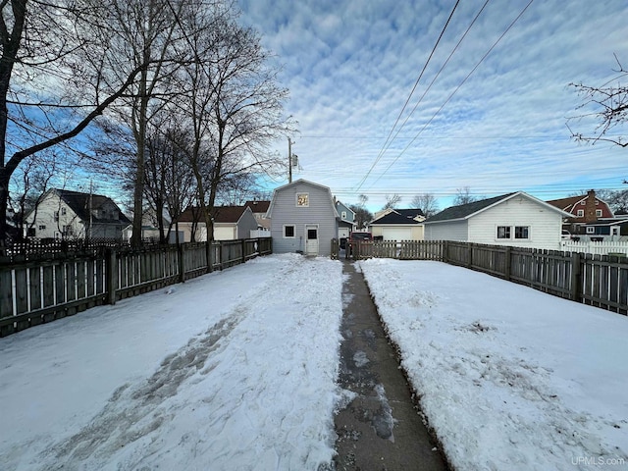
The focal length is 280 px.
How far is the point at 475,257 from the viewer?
11.2m

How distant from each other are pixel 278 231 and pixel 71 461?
18319 mm

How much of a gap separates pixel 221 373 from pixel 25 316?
3.54 metres

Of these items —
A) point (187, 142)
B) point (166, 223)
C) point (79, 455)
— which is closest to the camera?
point (79, 455)

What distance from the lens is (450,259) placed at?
13.9 m

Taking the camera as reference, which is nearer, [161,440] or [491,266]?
[161,440]

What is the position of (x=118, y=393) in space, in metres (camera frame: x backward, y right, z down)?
(-2.77, -1.95, 1.57)

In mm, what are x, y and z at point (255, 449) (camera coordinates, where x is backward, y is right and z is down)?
(-2072, -434, 1593)

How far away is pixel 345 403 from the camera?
2.70 metres

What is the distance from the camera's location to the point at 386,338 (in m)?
4.50

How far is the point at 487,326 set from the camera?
14.7 ft

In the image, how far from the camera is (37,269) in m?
4.47

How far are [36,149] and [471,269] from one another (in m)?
13.6

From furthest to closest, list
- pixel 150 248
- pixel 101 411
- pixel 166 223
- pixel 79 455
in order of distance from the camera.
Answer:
pixel 166 223 → pixel 150 248 → pixel 101 411 → pixel 79 455

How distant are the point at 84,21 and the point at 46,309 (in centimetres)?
477

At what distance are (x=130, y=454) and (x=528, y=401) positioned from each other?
10.9 ft

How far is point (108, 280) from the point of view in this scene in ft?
19.4

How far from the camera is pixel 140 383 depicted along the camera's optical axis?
9.73 ft

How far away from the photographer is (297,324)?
16.0ft

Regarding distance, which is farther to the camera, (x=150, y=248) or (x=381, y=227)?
(x=381, y=227)

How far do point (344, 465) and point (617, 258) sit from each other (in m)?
6.39

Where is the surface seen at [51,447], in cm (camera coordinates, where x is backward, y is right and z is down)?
(-209, -197, 159)

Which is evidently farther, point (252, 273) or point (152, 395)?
point (252, 273)
